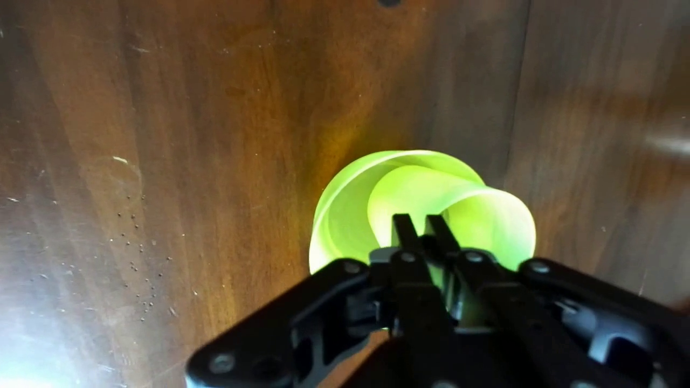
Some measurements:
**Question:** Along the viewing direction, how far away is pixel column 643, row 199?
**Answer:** approx. 35.2 centimetres

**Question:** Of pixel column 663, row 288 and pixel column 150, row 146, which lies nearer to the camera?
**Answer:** pixel column 150, row 146

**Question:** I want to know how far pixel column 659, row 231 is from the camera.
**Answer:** approx. 37.4 centimetres

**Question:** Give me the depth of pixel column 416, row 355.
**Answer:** approx. 7.7 centimetres

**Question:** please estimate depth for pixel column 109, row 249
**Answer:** approx. 23.9 centimetres

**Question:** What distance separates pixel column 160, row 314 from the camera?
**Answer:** approx. 26.3 centimetres

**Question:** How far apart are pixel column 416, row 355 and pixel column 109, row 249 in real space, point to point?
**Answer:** approx. 22.5 centimetres

